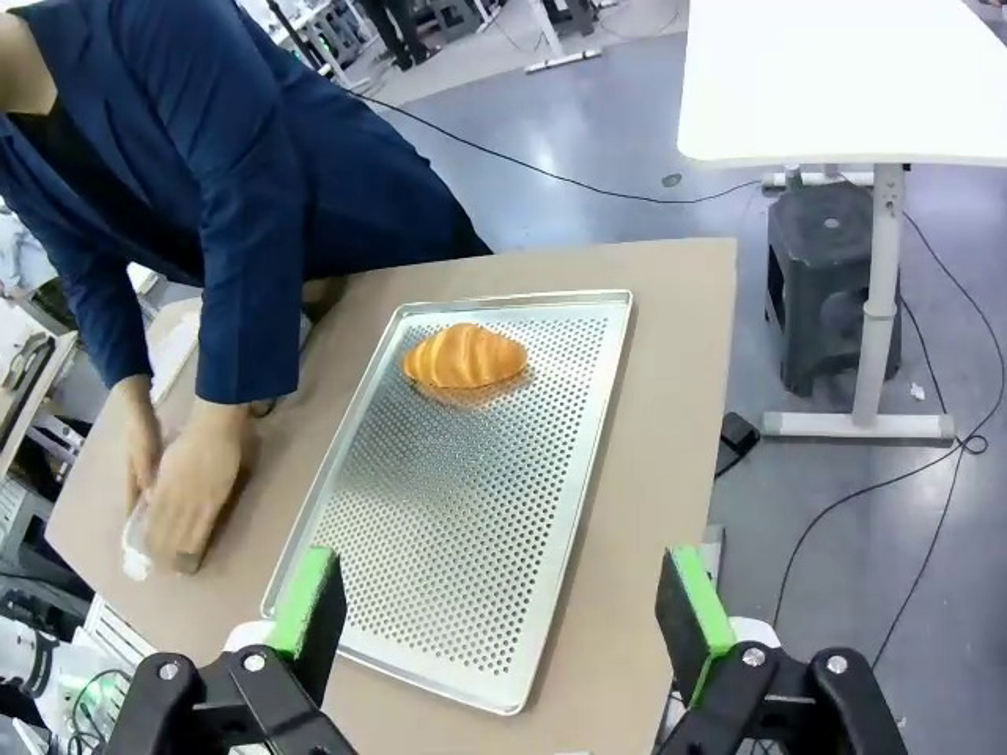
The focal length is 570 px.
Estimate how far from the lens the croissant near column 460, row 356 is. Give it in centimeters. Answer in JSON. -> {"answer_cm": 55.9}
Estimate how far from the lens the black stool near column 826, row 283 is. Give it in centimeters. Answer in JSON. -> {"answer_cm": 106.3}
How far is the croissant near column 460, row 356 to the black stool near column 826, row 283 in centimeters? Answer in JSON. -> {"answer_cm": 90.5}
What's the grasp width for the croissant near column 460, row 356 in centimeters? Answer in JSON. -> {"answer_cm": 7.2}
